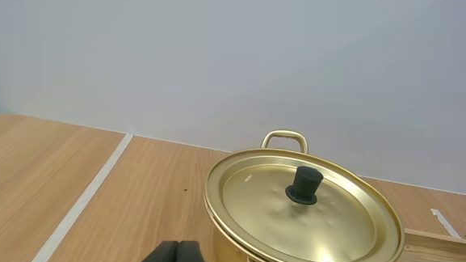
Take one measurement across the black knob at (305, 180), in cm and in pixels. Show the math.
Real span ~ 3.2 cm
Endpoints: (299, 203), (309, 167)
Span in the image = sqrt((309 - 299)**2 + (203 - 167)**2) = 37 px
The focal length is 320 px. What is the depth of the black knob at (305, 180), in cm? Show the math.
Depth = focal length * real span / span in the image = 320 * 3.2 / 37 = 27.7 cm
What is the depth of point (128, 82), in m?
0.44
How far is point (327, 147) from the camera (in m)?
0.47
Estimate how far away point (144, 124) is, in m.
0.47
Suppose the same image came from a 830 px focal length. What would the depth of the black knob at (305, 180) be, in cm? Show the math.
Depth = focal length * real span / span in the image = 830 * 3.2 / 37 = 71.8 cm
